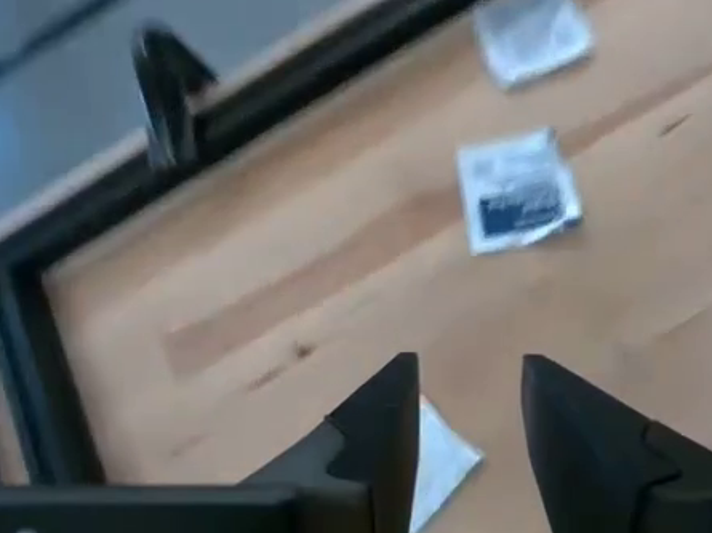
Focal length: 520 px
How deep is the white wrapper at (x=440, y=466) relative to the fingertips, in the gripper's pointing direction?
8.7 centimeters
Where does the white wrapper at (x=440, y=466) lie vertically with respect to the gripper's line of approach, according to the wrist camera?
down by 9.0 centimeters
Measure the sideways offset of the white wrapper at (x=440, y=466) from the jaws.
left by 0.5 centimeters
